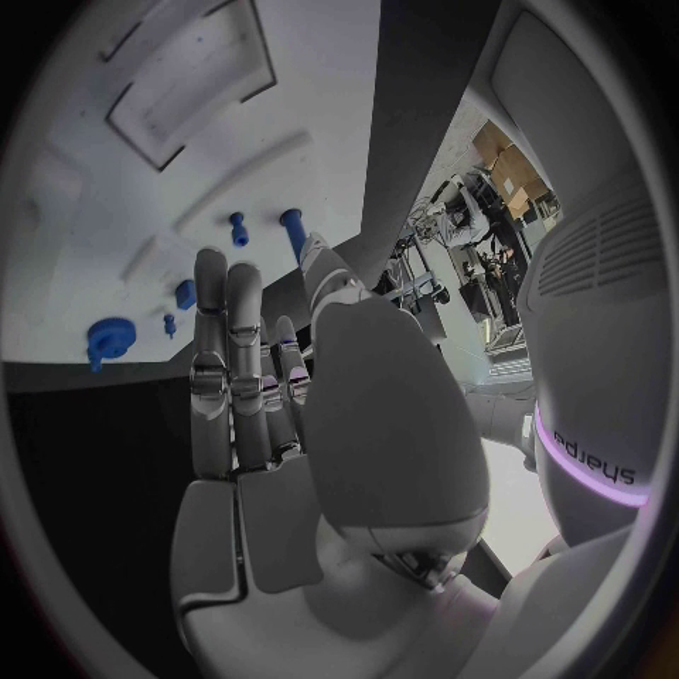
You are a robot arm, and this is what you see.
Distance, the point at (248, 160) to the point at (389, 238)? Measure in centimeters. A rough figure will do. 30
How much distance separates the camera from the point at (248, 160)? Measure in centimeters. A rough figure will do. 9
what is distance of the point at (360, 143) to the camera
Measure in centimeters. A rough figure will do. 12
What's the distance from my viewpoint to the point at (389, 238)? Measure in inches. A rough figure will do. 13
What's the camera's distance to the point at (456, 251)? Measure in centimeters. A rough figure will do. 257
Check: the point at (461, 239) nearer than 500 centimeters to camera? yes
